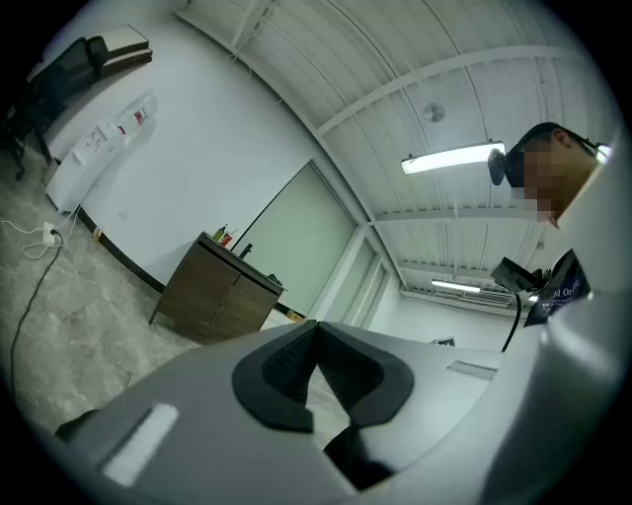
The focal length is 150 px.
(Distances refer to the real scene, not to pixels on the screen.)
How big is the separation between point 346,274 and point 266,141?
3.015 m

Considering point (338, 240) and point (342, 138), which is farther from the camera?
point (338, 240)

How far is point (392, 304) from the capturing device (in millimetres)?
5366

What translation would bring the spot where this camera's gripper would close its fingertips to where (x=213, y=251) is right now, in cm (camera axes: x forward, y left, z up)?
(93.0, 81.7, 4.6)

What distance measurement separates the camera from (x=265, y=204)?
197.4 cm

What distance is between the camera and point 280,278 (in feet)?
7.843

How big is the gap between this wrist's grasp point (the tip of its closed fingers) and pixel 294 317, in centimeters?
256.1

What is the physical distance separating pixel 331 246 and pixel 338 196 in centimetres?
111.8

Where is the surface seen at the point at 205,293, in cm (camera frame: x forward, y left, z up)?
(98.0, 85.9, -33.8)

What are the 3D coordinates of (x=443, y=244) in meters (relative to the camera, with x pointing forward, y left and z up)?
(2.948, -3.067, 0.144)

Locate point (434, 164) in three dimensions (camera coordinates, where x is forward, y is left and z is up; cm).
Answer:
(158.4, -165.6, 120.5)

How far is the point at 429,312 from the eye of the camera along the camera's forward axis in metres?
4.439

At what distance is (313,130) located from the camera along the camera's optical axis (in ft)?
7.250

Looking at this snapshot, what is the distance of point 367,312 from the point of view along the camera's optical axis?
4.394m

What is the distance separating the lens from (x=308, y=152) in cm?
249.5

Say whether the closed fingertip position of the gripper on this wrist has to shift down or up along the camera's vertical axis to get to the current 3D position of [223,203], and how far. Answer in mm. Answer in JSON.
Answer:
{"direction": "up", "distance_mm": 619}

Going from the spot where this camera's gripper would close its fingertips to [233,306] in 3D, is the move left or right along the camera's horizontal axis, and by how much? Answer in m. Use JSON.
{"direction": "left", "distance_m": 0.716}

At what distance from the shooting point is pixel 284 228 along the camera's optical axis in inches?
95.82

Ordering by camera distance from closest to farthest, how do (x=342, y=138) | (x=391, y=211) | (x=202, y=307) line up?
(x=202, y=307) → (x=342, y=138) → (x=391, y=211)

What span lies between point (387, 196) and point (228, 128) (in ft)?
9.959

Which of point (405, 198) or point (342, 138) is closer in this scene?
point (342, 138)

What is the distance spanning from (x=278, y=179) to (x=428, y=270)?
4526 millimetres

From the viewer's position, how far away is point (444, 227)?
2.596 metres

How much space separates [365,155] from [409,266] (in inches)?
136.54

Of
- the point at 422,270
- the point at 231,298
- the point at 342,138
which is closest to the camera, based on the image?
the point at 231,298

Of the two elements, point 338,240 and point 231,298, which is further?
point 338,240

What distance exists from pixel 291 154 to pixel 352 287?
10.924ft
